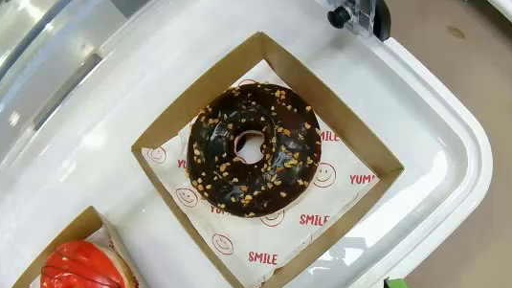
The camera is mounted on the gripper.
To line the red-glazed donut @ column 79, row 268 up vertically with the chocolate donut @ column 269, row 110 in the picture, must the red-glazed donut @ column 79, row 268 slide to the left?
Answer:
no
Trimming the picture from its left side, which would disappear sooner: the chocolate donut @ column 269, row 110 or the red-glazed donut @ column 79, row 268?
Answer:
the red-glazed donut
If the robot must leave behind whichever item appears nearer the bottom of the photo, which of the red-glazed donut @ column 79, row 268 or the chocolate donut @ column 269, row 110 does it take?
Answer:
the chocolate donut
A caption banner slides in from one edge of the photo. From which edge, bottom or top, must it come to cover the chocolate donut @ column 269, row 110 before the red-glazed donut @ column 79, row 268?
Answer:
top
